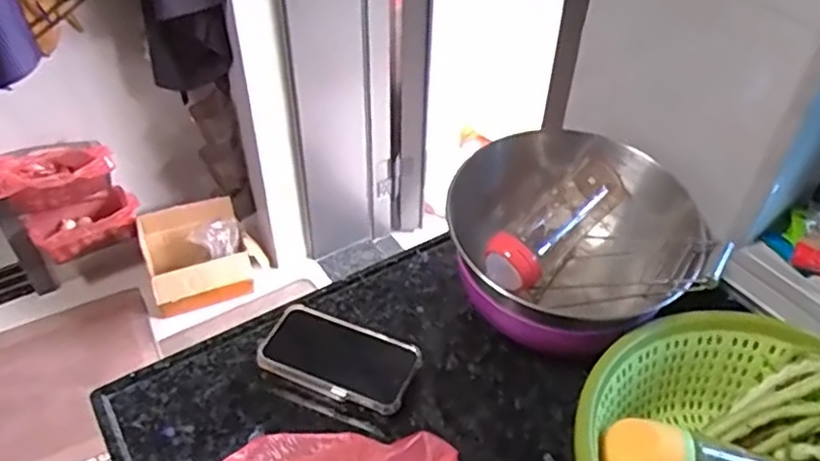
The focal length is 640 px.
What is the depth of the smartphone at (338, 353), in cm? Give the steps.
Edges: (267, 335), (408, 386)
Physical size across the line of sight ≈ 15.1 cm
Size in pixels = √((408 − 267)² + (386 − 335)²) = 150 px
Depth = focal length × physical size / size in pixels = 640 × 15.1 / 150 = 64.4 cm
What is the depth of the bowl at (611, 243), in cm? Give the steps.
Edges: (449, 227), (709, 229)
Physical size across the line of sight ≈ 27.0 cm
Size in pixels = √((709 − 449)² + (229 − 227)²) = 260 px
Depth = focal length × physical size / size in pixels = 640 × 27.0 / 260 = 66.5 cm
